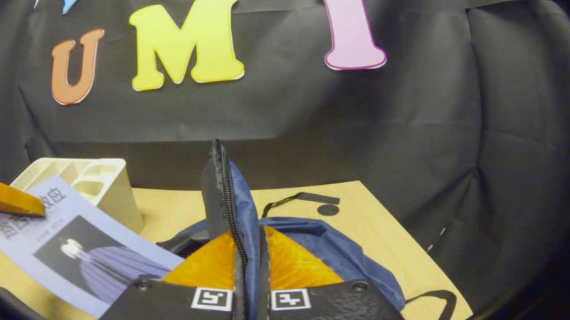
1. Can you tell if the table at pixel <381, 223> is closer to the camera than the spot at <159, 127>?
yes
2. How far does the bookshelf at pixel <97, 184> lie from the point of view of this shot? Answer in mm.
366 millimeters from the camera.
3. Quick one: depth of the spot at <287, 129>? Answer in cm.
Somewhere near 61.4 centimeters.
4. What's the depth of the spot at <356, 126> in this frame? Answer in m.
It's 0.618 meters away.
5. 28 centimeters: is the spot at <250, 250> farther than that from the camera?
no
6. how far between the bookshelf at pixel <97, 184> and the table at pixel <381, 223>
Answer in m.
Approximately 0.639 meters.
